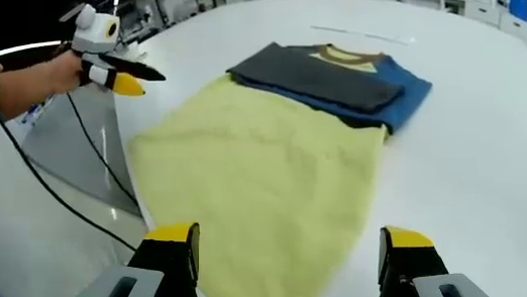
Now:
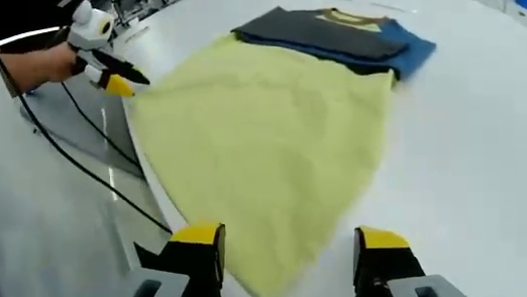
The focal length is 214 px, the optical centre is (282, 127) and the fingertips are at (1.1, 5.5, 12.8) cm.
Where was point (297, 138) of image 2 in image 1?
[288, 201]
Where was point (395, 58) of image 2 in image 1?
[388, 107]
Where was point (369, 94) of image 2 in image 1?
[359, 154]
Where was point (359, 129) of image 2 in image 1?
[348, 193]
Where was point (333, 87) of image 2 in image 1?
[325, 142]
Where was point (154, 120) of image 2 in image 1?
[152, 169]
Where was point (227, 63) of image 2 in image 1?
[222, 109]
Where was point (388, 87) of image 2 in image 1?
[380, 142]
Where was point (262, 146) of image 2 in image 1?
[255, 208]
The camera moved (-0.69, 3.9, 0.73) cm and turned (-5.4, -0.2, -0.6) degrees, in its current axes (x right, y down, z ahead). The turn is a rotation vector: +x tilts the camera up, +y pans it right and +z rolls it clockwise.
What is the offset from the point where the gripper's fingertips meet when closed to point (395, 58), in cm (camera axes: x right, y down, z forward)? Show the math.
In image 1: (388, 107)
Lens distortion: too large to triangulate
Depth ≈ 23.0 cm
Right of the camera ≈ 14.1 cm
Down from the camera ≈ -8.6 cm
From the fingertips = (right, down, depth) − fingertips = (14.1, -8.6, 23.0) − (1.1, 5.5, 12.8) = (13.0, -14.1, 10.2) cm
Between the fingers? no
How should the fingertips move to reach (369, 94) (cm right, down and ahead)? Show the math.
In image 1: (359, 154)
Lens distortion: too large to triangulate
Depth ≈ 19.1 cm
Right of the camera ≈ 8.3 cm
Down from the camera ≈ -3.1 cm
From the fingertips = (right, down, depth) − fingertips = (8.3, -3.1, 19.1) − (1.1, 5.5, 12.8) = (7.2, -8.6, 6.3) cm
Between the fingers? no
